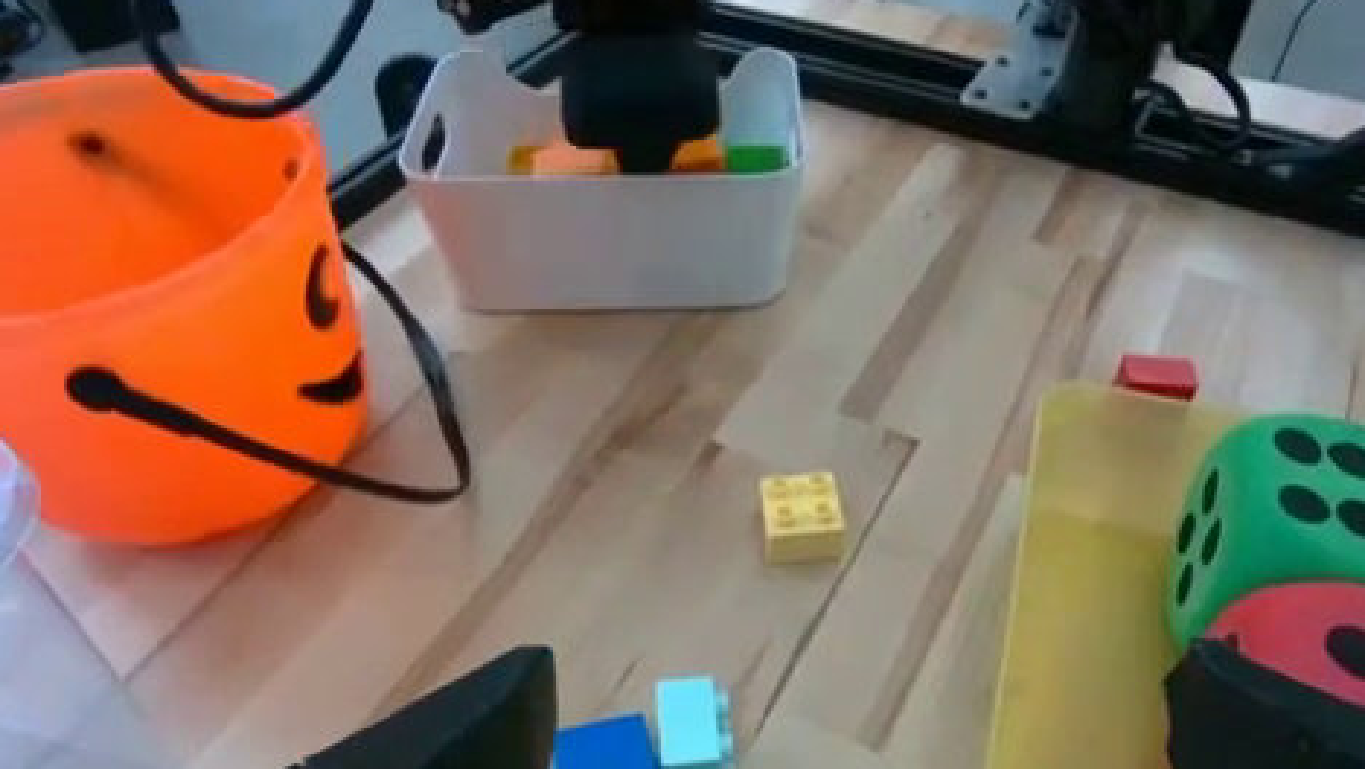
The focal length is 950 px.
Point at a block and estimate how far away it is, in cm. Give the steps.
Position in the image: (804, 522)
Edge pixels: (799, 476), (806, 561)
Size in the image = sqrt((806 - 799)^2 + (561 - 476)^2) = 85 px
Physical size: about 3.6 cm
Depth = focal length * physical size / size in the image = 950 * 3.6 / 85 = 40.2 cm
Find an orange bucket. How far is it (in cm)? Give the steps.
Position in the image: (21, 275)
Edge pixels: (41, 79), (138, 541)
Size in the image = sqrt((138 - 41)^2 + (541 - 79)^2) = 472 px
Physical size: about 19.6 cm
Depth = focal length * physical size / size in the image = 950 * 19.6 / 472 = 39.4 cm
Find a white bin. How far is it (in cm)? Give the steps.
Position in the image: (560, 243)
Edge pixels: (408, 180), (801, 180)
Size in the image = 801 - 408 = 393 px
Physical size: about 18.5 cm
Depth = focal length * physical size / size in the image = 950 * 18.5 / 393 = 44.7 cm
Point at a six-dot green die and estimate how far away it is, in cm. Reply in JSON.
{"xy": [1322, 502], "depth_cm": 31.3}
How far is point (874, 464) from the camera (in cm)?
43.5
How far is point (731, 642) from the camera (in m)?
0.371
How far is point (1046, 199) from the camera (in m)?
0.580
